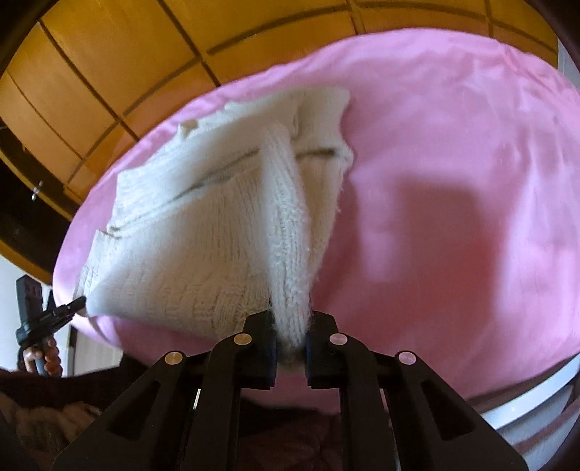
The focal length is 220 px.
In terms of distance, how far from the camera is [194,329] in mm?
192

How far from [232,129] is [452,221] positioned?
289 millimetres

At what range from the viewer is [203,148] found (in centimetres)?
29.2

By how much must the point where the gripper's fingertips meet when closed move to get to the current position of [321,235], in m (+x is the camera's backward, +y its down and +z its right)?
(-0.053, -0.041, 0.025)

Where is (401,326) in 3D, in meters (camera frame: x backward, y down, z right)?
(-0.138, 0.061, 0.080)

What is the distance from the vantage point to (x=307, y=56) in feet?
1.240

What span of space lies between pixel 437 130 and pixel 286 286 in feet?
0.822

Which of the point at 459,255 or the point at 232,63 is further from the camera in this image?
the point at 232,63

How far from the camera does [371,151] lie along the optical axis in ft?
0.714

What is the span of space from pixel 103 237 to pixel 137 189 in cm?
12.2

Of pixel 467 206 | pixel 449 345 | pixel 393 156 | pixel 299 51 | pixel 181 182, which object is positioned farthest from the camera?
pixel 299 51

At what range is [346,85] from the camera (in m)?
0.286

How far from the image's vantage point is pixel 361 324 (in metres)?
0.150

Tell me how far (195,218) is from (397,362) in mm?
263

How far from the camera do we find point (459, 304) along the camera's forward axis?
125mm

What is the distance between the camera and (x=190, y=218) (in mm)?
267

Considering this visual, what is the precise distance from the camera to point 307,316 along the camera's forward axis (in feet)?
0.317

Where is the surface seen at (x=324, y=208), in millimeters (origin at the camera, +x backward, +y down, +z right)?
(-192, -29, 31)

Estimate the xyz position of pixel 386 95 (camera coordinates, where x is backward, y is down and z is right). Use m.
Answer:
(-0.247, -0.208, 0.138)

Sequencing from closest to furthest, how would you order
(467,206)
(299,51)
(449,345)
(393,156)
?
1. (449,345)
2. (467,206)
3. (393,156)
4. (299,51)

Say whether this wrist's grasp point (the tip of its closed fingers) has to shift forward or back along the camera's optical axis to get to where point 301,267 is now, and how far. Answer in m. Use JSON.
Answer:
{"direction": "back", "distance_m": 0.023}

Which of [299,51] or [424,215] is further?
[299,51]

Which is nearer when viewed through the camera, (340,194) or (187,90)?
(340,194)

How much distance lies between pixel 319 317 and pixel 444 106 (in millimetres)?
310

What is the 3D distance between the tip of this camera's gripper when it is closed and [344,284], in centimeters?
5.7

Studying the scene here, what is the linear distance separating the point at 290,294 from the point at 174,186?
287mm

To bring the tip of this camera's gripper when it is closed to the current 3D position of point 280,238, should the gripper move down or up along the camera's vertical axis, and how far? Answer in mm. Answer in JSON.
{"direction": "up", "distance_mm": 38}
